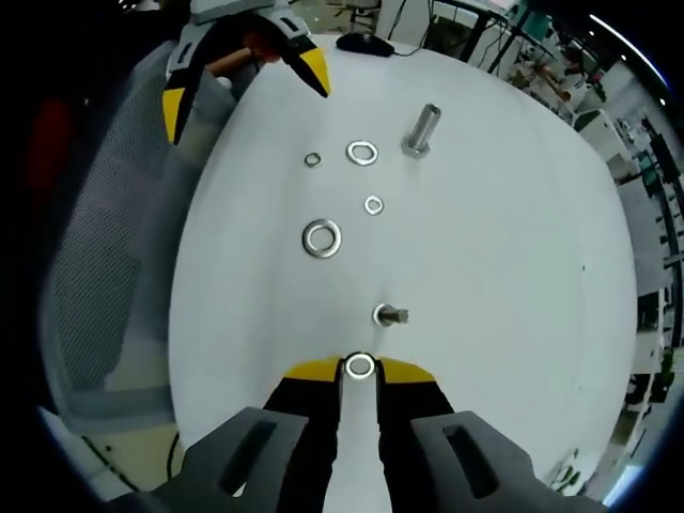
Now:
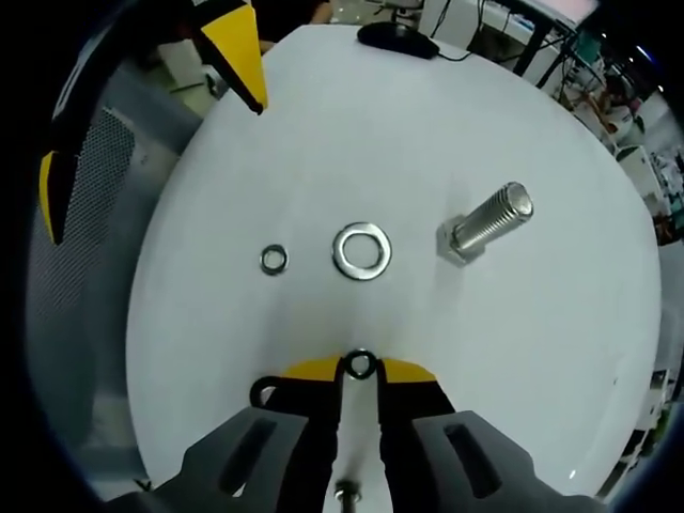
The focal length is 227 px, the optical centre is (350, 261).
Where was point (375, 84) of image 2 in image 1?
[354, 76]
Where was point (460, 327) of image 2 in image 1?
[425, 187]
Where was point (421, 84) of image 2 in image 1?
[383, 74]
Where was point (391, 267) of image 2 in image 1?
[379, 159]
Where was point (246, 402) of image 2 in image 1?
[299, 245]
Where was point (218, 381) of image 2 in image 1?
[277, 236]
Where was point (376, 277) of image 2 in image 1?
[372, 163]
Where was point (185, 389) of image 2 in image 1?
[244, 256]
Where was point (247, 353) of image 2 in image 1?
[300, 210]
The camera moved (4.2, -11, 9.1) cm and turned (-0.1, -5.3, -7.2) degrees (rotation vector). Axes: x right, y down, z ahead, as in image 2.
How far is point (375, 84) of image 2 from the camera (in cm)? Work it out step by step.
In image 1: (354, 76)
Lens distortion: too large to triangulate
Estimated depth ≈ 17.4 cm
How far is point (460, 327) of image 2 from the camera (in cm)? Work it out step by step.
In image 1: (425, 187)
Lens distortion: too large to triangulate
Estimated depth ≈ 12.7 cm
